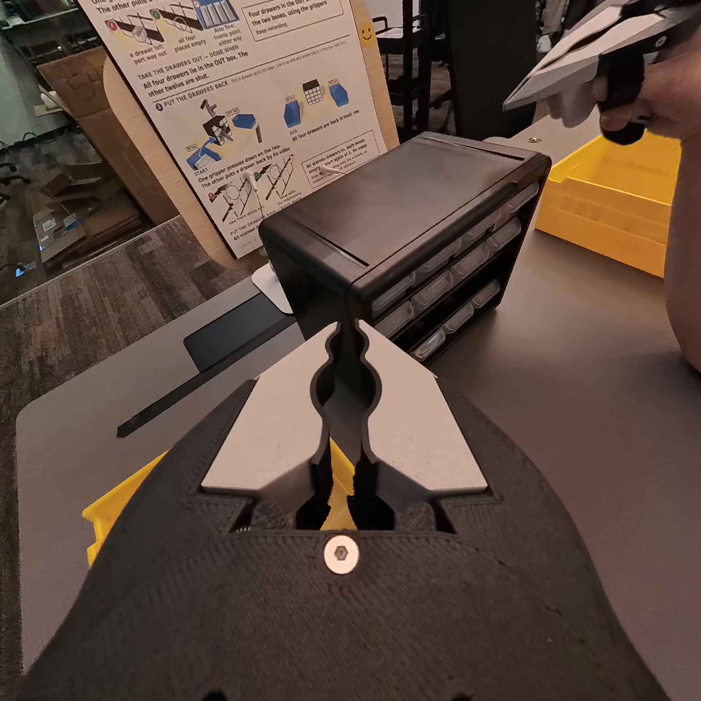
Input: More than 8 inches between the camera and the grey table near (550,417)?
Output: yes
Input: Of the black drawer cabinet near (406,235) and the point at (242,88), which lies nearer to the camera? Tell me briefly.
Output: The black drawer cabinet near (406,235) is closest.
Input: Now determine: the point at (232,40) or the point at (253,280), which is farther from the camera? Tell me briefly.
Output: The point at (253,280) is the farther one.
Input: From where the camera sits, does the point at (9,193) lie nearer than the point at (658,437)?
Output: no
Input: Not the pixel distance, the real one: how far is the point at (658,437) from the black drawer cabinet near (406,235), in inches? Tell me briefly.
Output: approx 14.0 inches
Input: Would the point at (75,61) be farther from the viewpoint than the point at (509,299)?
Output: yes
